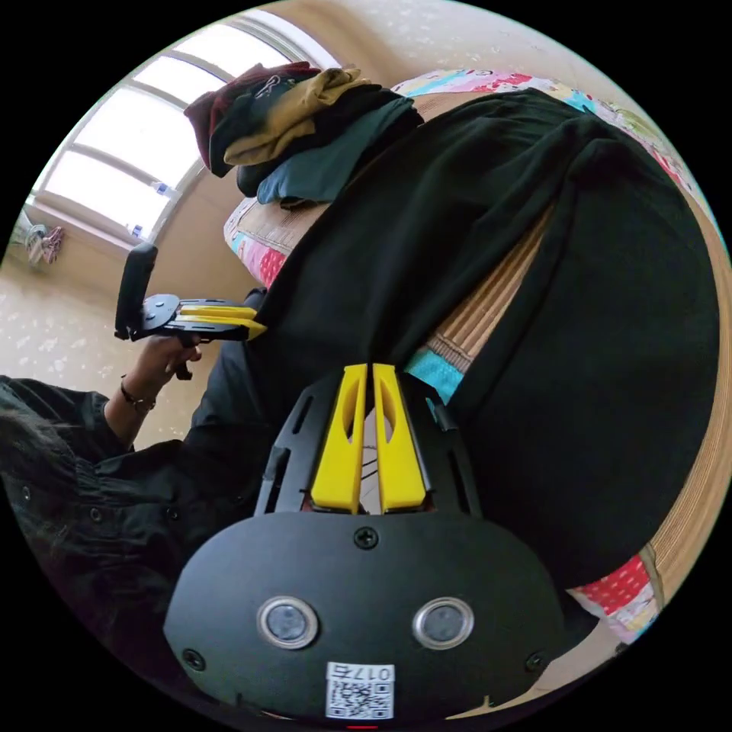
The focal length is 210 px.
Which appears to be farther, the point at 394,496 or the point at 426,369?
the point at 426,369

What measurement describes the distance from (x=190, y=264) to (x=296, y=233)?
130.6 cm

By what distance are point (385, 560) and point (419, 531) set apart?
1.1cm

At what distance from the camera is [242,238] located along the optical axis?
489mm

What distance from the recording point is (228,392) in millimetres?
322

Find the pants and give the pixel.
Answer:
(472,229)

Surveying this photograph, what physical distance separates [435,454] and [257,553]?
0.06m

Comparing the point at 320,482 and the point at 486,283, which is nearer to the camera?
the point at 320,482

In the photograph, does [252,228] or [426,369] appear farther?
[252,228]

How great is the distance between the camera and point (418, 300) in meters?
0.18

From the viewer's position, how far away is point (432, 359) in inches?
6.92

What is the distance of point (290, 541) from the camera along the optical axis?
0.138ft

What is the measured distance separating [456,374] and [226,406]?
351mm

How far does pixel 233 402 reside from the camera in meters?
0.32

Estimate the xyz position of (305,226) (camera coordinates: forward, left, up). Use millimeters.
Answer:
(323, 112, 265)

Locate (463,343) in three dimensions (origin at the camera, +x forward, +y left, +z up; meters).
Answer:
(0.162, -0.078, 0.024)

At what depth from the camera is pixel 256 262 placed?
0.40 meters

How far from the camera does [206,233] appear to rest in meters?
0.93

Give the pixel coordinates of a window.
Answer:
(145, 145)
